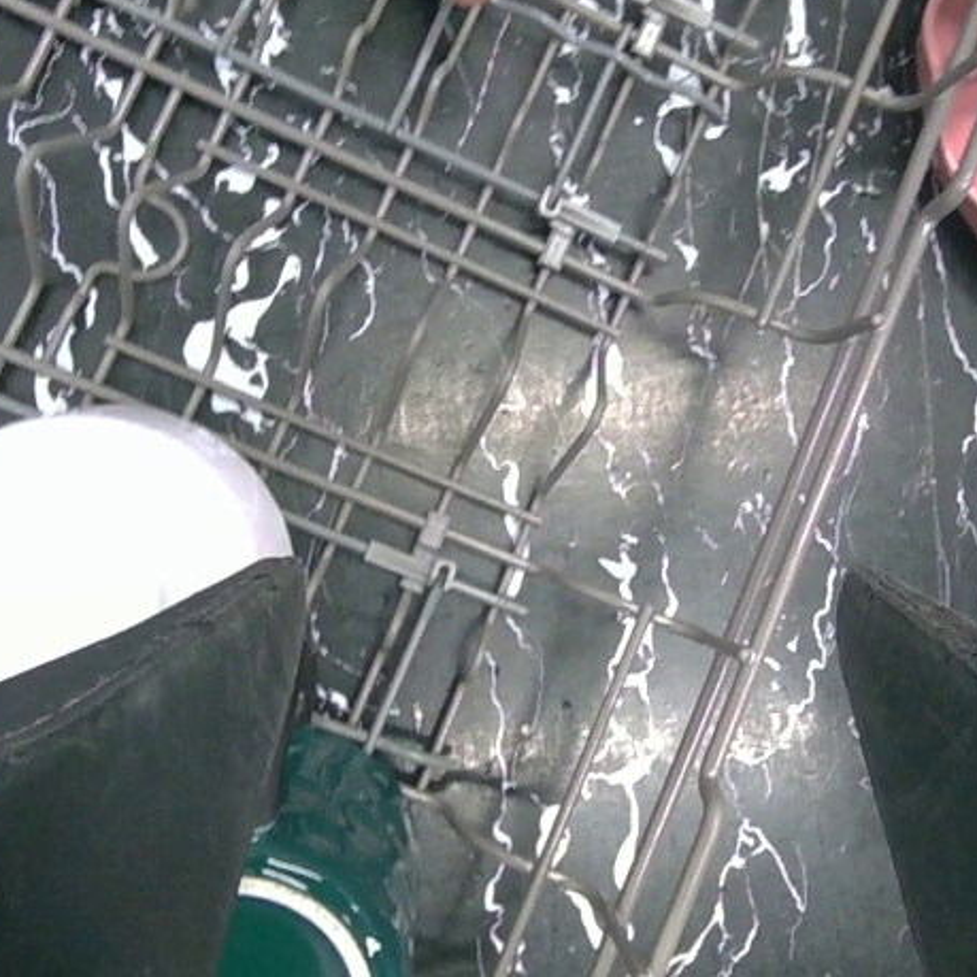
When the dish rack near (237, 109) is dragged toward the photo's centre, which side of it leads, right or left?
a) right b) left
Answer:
a)
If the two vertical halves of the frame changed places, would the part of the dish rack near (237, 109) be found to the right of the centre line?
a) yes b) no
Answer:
a)
